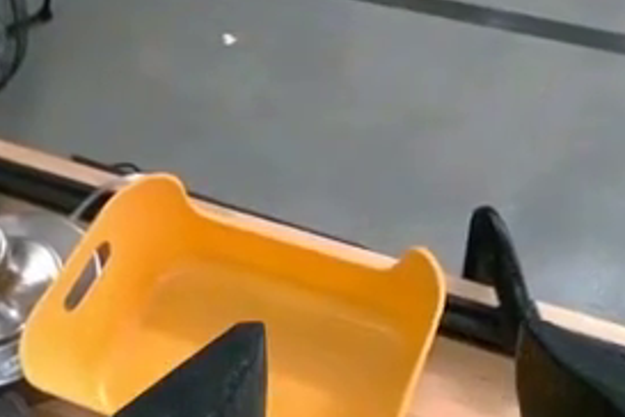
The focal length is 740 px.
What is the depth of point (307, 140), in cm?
172.6
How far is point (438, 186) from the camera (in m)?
1.627
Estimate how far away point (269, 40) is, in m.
1.941
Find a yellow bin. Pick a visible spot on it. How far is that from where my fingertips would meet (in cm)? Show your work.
Where the fingertips would meet: pixel (405, 349), depth ≈ 10.9 cm
Yellow bin: pixel (204, 276), depth ≈ 48.4 cm
Forward = object depth - fingertip depth = 48.4 - 10.9 = 37.5 cm
Right of the fingertips ≈ -9.5 cm
Down from the fingertips ≈ 1.6 cm
Straight-line distance = √(forward² + right² + down²) = √(37.5² + (-9.5)² + 1.6²) = 38.7 cm
